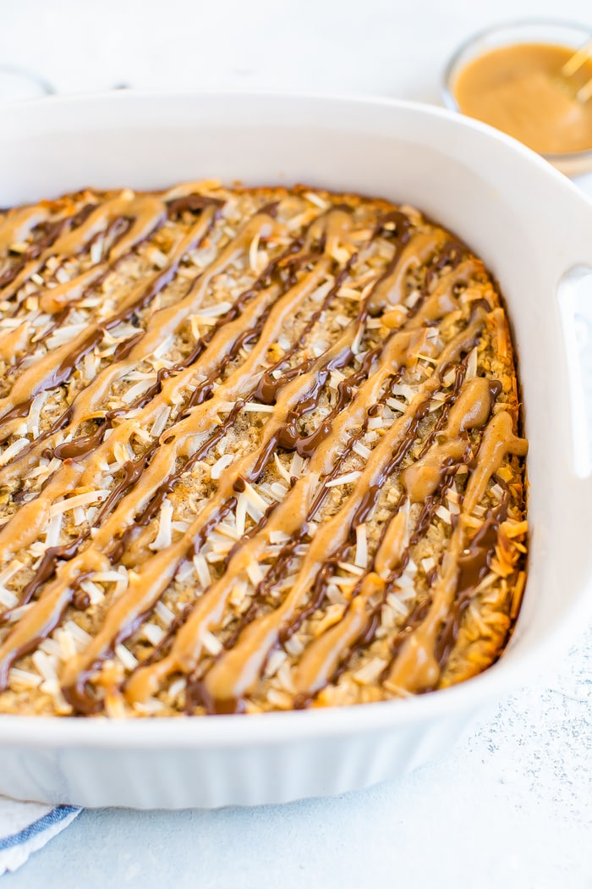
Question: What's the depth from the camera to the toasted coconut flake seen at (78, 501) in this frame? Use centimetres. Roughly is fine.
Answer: about 47 centimetres

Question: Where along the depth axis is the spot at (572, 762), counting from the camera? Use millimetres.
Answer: about 475 millimetres

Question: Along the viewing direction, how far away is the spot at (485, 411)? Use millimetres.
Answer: about 496 millimetres

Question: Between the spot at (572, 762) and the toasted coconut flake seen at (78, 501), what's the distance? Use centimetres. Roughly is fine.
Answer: about 19 centimetres

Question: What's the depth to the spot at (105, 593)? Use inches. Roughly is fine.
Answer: about 18 inches

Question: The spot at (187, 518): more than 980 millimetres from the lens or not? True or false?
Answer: false

